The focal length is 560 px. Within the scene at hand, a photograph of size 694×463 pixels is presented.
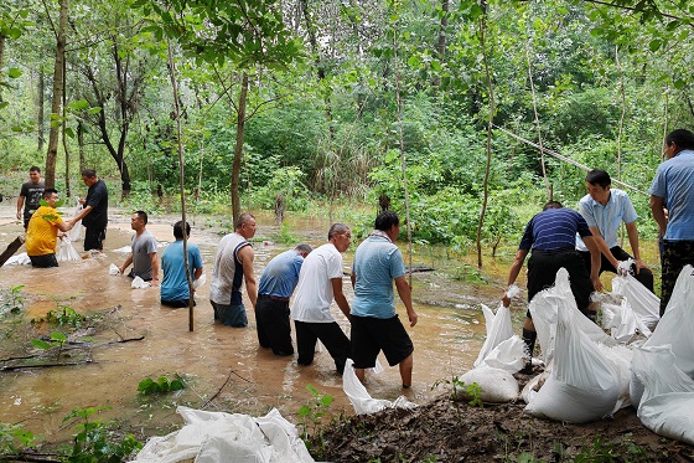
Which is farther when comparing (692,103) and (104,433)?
(692,103)

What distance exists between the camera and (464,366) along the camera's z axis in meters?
5.52

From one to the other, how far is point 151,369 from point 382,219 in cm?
247

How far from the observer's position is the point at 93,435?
124 inches

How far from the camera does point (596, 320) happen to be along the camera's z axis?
5.17m

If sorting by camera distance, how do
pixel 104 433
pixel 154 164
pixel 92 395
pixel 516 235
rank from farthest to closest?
pixel 154 164
pixel 516 235
pixel 92 395
pixel 104 433

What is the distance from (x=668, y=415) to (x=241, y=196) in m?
16.8

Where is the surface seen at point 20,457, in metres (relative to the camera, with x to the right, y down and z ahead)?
(-1.82, 1.26, 3.17)

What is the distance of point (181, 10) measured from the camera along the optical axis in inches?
120

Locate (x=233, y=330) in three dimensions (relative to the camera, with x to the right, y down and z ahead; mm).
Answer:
(-1295, 1132, 6449)

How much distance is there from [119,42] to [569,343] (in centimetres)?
621

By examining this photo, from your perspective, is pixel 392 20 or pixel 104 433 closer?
pixel 104 433

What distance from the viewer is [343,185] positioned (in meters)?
18.9

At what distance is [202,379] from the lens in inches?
192

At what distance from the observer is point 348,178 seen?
62.0 ft

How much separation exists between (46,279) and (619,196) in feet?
25.4

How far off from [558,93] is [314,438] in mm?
9105

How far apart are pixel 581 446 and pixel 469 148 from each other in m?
16.5

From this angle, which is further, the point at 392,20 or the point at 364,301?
the point at 392,20

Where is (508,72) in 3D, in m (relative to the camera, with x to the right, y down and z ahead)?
(4.82, -4.73, 16.66)

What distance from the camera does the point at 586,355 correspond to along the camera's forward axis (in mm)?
3239

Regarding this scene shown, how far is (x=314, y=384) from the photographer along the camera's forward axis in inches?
198

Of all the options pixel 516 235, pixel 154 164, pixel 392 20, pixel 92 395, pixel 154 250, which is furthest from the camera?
pixel 154 164
